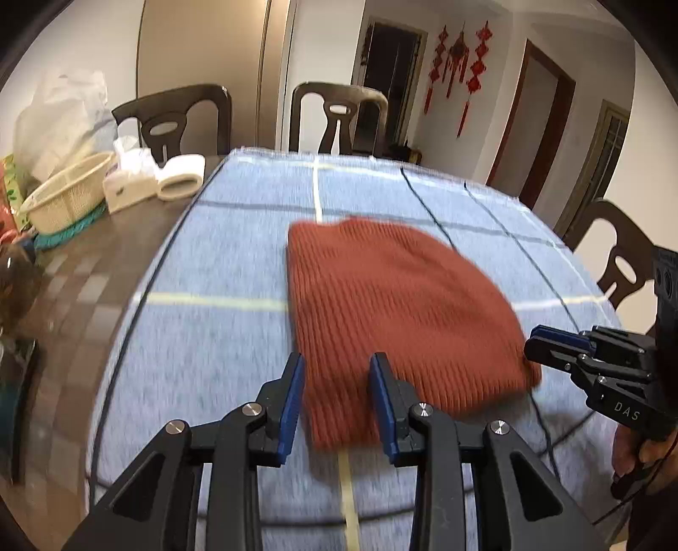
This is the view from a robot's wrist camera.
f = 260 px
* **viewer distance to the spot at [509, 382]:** 136 millimetres
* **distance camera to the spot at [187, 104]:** 483 millimetres
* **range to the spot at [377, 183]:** 408 millimetres
